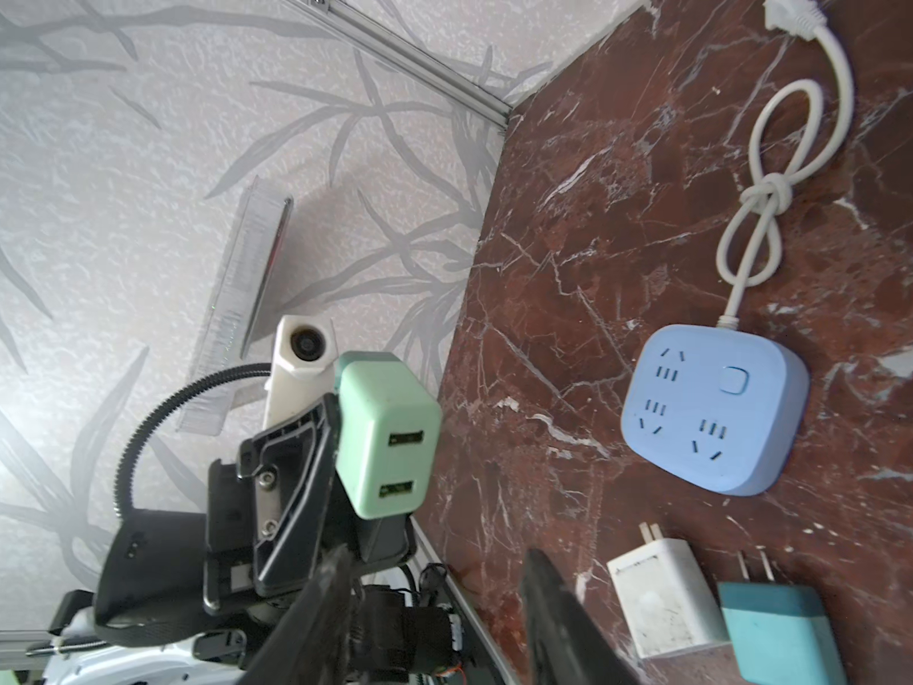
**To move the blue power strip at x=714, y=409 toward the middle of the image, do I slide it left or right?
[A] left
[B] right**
A

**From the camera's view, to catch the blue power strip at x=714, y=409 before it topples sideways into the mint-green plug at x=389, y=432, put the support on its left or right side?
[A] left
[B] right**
A

